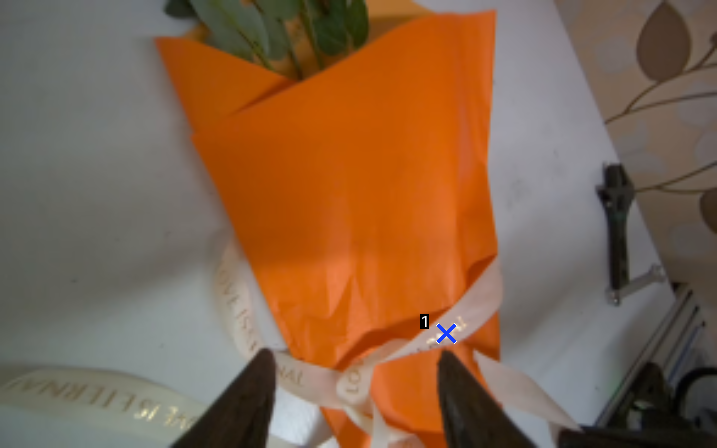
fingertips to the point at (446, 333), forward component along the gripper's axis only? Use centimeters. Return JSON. {"estimate_cm": 6.9}
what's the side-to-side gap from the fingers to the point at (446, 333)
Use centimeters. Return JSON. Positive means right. {"right_cm": 6.7}
